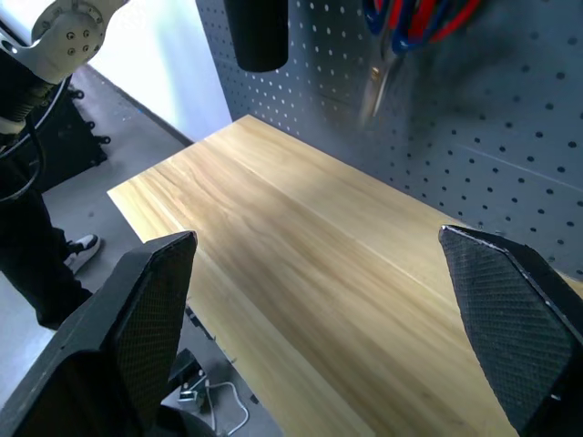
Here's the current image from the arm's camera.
Of pixel 122,342 and pixel 38,286, the shallower in depth is pixel 122,342.
The estimated distance from pixel 155,255 to pixel 276,269 is 0.344 m.
Measured point to point, pixel 347,147 and pixel 83,330 are 0.525 m apart.
The camera's distance to pixel 281,324 comes out to 0.364 m.
In this image, the depth of pixel 155,255 is roughly 0.078 m.
